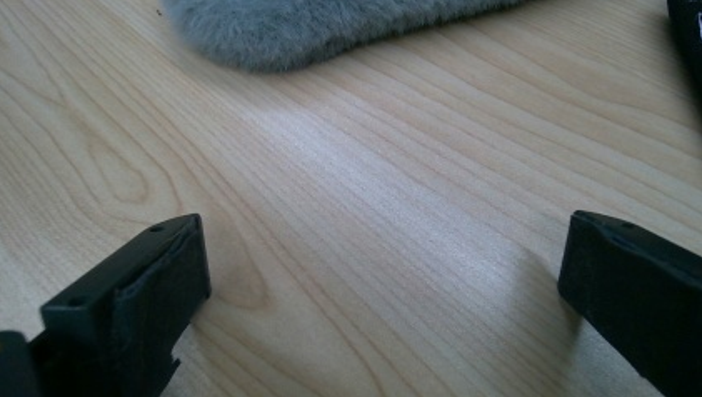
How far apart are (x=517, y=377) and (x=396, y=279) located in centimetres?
3.7

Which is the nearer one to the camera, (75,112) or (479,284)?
(479,284)

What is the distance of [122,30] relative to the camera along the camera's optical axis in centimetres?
14.2

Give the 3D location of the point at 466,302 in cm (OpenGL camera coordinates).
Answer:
(3.0, -2.7, -9.5)

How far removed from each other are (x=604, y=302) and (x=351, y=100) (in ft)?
0.303

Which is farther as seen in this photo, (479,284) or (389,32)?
(389,32)

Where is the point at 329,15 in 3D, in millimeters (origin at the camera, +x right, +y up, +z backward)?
(-7, 62, -123)

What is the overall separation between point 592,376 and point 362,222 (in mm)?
68

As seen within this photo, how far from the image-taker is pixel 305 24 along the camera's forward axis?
4.77 inches

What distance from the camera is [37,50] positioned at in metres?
0.136

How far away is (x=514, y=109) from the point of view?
125 millimetres

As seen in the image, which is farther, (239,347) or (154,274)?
(239,347)

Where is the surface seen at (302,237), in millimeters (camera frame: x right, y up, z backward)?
(-14, -11, -103)

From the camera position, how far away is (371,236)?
0.104 m

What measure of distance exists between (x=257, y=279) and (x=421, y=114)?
7.5 centimetres

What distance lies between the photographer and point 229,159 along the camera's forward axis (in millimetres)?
115

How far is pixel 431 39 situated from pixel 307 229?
91mm

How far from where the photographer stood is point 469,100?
126 millimetres

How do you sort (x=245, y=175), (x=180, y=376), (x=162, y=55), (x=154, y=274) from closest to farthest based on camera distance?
(x=154, y=274) → (x=180, y=376) → (x=245, y=175) → (x=162, y=55)

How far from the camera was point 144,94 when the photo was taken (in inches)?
5.01

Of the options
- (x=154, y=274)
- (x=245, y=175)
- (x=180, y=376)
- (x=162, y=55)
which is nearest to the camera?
(x=154, y=274)

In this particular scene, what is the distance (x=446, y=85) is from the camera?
130 mm

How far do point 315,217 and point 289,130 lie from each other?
0.108ft
